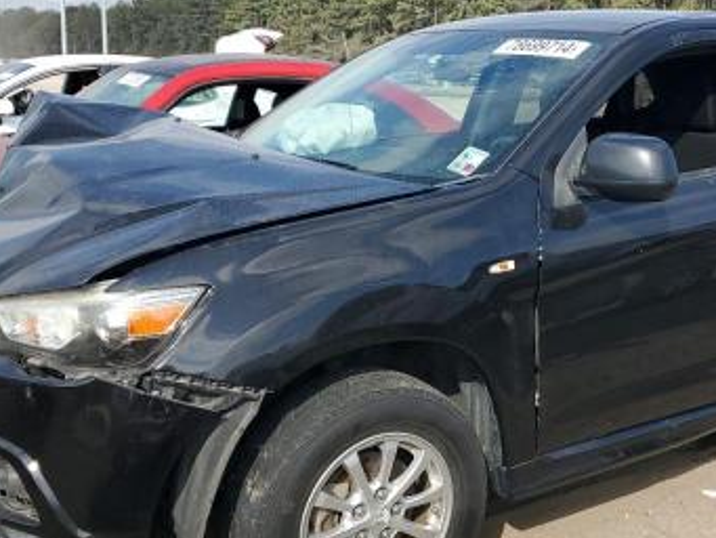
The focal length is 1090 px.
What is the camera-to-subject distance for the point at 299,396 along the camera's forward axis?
2968 millimetres

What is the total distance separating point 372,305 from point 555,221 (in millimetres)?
707

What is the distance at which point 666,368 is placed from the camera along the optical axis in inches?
142

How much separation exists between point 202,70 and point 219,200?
4162 mm

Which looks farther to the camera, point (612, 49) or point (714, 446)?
point (714, 446)

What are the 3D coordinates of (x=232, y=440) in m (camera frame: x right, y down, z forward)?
(-0.32, 0.44, 2.80)

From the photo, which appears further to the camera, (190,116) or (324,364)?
(190,116)

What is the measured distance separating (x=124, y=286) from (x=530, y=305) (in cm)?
119

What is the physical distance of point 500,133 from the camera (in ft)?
11.4

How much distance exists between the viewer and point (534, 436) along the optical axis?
11.0 feet

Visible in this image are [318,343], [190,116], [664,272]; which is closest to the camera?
[318,343]

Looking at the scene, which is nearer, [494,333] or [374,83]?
[494,333]

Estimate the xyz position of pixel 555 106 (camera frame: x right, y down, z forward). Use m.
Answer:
(0.63, -0.52, 3.46)

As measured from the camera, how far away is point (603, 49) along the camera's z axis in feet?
11.9

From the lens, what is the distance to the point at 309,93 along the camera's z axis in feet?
15.0

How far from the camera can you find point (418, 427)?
304cm

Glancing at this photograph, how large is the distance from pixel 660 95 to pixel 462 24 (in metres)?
0.89

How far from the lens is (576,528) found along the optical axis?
12.7ft

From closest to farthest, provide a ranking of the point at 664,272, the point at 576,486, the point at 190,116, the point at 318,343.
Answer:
the point at 318,343 → the point at 664,272 → the point at 576,486 → the point at 190,116

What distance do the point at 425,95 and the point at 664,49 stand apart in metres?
0.86

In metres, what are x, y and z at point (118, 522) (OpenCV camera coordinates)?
(-0.60, 0.64, 2.80)

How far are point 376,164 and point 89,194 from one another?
92 cm

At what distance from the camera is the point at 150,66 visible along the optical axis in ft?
24.2
